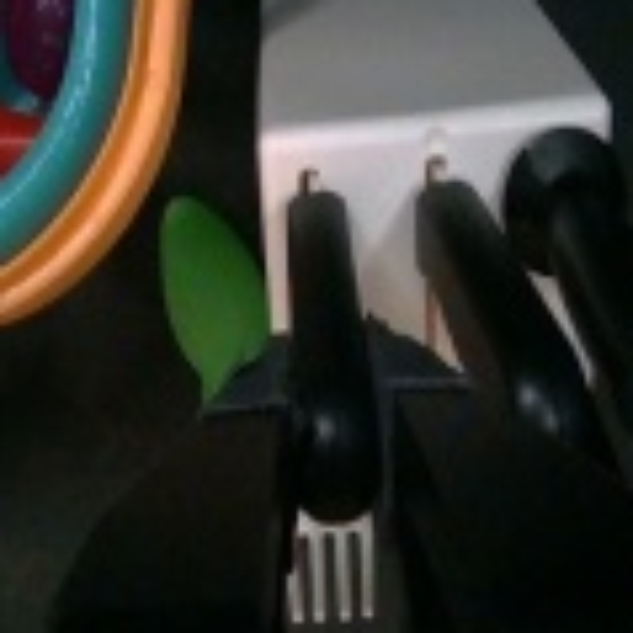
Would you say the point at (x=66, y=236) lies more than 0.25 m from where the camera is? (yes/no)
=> no
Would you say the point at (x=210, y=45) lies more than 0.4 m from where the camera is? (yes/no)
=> no
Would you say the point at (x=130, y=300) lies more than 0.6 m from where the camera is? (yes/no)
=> no
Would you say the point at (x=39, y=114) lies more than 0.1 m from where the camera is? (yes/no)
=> yes
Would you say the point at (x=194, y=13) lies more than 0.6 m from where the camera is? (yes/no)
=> no
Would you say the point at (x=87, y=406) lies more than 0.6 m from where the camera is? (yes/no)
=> no
